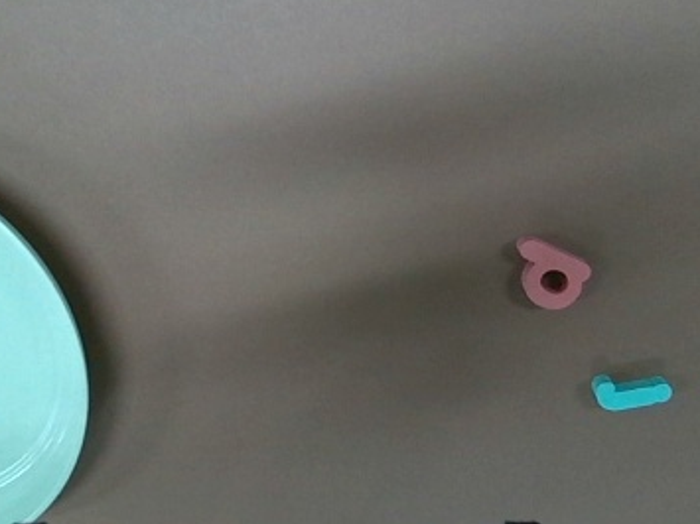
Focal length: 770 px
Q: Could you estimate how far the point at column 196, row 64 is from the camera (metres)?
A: 0.301 m.
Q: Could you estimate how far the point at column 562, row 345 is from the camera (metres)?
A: 0.338 m.
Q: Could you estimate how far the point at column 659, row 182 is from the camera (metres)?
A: 0.314 m.
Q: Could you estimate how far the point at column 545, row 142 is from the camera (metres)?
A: 0.310 m.
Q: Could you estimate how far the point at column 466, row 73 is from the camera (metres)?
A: 0.301 m.
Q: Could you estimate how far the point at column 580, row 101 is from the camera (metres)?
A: 0.304 m.
